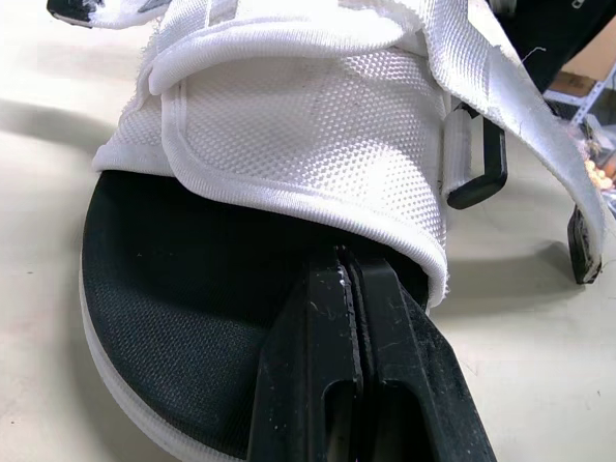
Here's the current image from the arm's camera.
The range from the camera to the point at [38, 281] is four inches.
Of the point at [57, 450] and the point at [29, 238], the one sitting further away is the point at [29, 238].
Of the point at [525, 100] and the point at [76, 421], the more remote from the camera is the point at [525, 100].
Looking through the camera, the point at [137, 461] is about three inches away.
